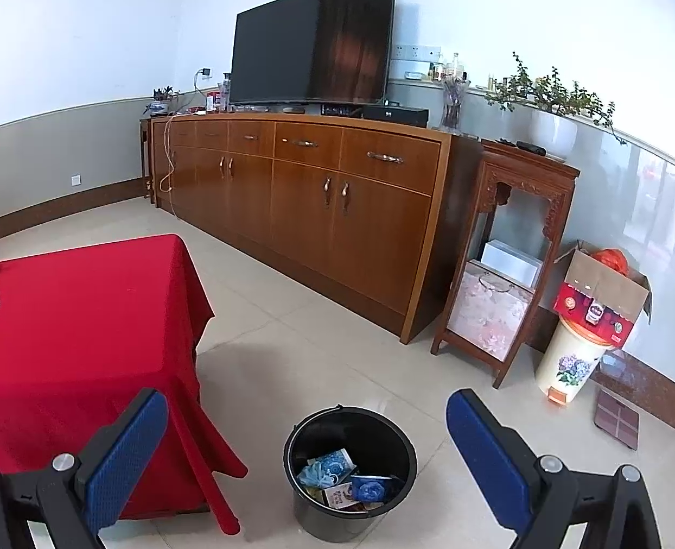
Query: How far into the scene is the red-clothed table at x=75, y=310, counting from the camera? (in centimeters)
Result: It's roughly 45.0 cm from the lens.
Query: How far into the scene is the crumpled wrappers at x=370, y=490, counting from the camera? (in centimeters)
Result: It's roughly 54.2 cm from the lens.
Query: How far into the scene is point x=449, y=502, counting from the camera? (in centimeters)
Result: It's roughly 65.8 cm from the lens.
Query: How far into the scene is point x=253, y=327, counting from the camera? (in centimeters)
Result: It's roughly 121.4 cm from the lens.
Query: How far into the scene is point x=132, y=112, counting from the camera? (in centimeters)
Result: It's roughly 233.2 cm from the lens.
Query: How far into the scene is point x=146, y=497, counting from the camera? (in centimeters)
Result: It's roughly 44.0 cm from the lens.
